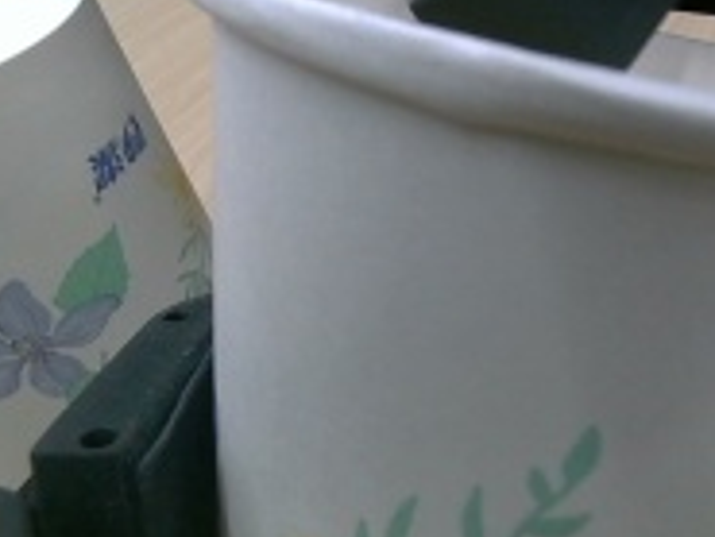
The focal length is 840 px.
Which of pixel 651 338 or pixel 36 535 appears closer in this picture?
pixel 651 338

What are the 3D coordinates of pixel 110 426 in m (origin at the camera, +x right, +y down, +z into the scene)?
(-0.020, 0.013, 0.071)

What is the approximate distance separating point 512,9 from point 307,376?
53mm

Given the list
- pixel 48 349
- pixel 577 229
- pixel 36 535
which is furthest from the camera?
pixel 48 349

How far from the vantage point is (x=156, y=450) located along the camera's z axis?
7.2 cm

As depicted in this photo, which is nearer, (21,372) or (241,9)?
(241,9)

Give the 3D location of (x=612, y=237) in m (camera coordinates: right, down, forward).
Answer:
(0.014, -0.002, 0.043)

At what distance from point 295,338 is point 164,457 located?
0.02 metres

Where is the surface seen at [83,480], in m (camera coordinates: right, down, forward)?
(-0.021, 0.017, 0.067)

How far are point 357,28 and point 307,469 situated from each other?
1.29 inches

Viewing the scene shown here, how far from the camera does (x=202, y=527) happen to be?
3.23 inches

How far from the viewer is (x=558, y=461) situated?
0.166 feet

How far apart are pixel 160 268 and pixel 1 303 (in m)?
0.03

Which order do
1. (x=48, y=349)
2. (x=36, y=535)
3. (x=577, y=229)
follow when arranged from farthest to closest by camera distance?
1. (x=48, y=349)
2. (x=36, y=535)
3. (x=577, y=229)

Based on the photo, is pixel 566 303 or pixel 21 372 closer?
pixel 566 303

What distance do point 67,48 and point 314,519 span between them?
9.3cm

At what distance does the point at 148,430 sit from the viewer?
0.237 ft

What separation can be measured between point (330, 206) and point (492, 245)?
0.036 ft

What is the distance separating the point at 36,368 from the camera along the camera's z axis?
0.464 feet

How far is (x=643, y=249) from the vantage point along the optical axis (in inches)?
1.70

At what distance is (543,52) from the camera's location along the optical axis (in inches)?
3.72

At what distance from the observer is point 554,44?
9.5 cm

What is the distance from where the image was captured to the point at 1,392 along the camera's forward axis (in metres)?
0.14
